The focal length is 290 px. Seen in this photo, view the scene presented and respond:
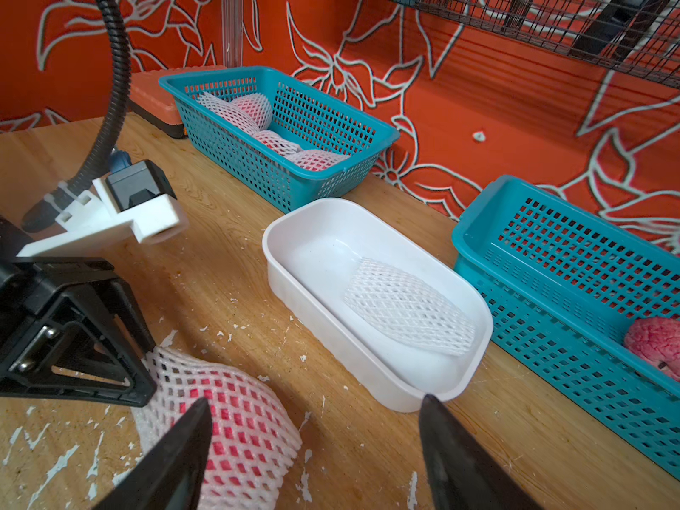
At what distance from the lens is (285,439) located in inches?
7.98

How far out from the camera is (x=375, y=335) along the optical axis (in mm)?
345

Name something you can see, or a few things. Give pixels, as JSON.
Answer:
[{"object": "bare apple", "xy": [668, 350]}]

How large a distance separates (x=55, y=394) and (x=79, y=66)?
0.63 meters

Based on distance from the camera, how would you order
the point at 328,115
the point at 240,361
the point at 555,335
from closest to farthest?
1. the point at 240,361
2. the point at 555,335
3. the point at 328,115

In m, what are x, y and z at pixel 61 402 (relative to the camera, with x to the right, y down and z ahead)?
(-0.230, 0.113, 0.219)

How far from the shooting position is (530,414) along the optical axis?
1.081 ft

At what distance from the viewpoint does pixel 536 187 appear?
1.576 feet

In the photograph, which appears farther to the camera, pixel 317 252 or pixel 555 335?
pixel 317 252

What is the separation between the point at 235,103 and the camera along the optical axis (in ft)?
1.73

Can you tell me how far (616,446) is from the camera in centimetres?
33.0

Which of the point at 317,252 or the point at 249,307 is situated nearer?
the point at 249,307

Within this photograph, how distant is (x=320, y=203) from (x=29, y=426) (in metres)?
0.34

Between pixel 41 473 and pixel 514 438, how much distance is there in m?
0.41

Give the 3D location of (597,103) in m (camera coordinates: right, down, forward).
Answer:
(0.353, -0.196, 0.421)

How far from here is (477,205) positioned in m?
0.40

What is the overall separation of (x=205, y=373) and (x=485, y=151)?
21.16 inches

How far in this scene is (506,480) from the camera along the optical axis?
0.07 meters
